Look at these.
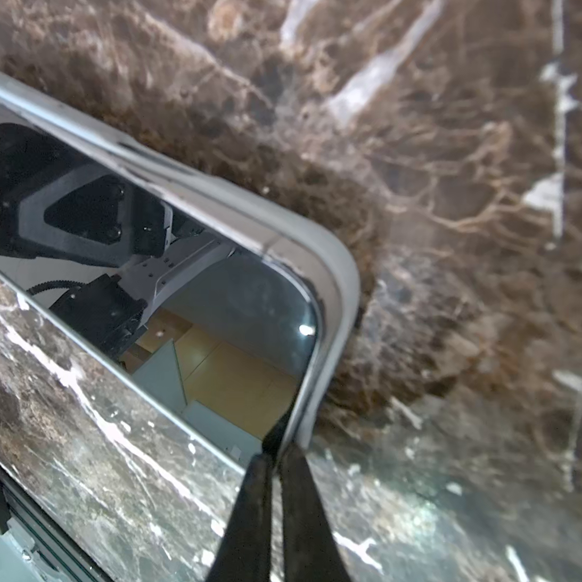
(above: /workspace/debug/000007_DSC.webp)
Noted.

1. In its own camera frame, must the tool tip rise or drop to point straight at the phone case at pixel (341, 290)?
In this camera frame, the fingers aim at the phone case at pixel (341, 290) once they move up.
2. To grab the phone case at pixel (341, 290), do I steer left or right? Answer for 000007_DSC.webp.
To center on the phone case at pixel (341, 290), the arm must translate right.
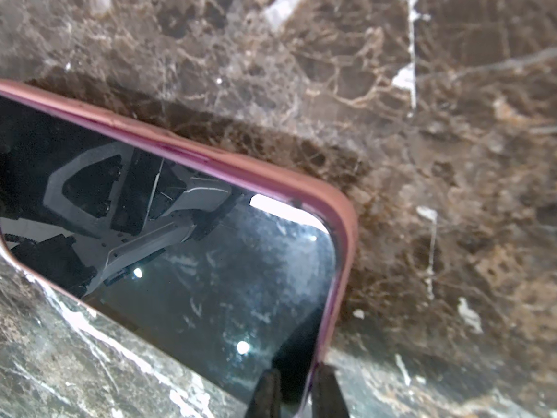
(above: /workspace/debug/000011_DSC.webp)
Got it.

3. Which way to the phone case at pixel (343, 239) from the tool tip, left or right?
For alignment with the phone case at pixel (343, 239), the direction of travel is right.
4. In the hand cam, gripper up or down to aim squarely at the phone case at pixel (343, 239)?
Pointing the TCP at the phone case at pixel (343, 239) means moving it in the image up.
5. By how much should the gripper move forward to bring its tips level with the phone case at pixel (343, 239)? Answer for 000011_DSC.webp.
The approach depth from the fingertips to the phone case at pixel (343, 239) is about 6 millimeters.
